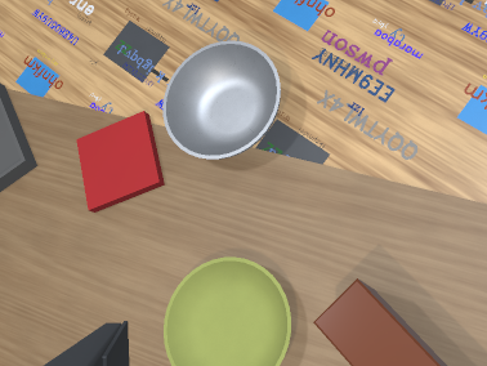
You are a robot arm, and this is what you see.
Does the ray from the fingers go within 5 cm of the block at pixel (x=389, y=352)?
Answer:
No
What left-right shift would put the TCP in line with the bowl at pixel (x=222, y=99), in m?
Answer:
Left 0.06 m
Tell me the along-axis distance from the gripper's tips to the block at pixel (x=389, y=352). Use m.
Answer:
0.23 m
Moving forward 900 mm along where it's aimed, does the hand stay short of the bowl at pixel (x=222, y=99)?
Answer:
No
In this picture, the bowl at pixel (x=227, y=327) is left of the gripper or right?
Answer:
Left
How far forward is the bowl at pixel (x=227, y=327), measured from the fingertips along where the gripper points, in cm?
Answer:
34 cm
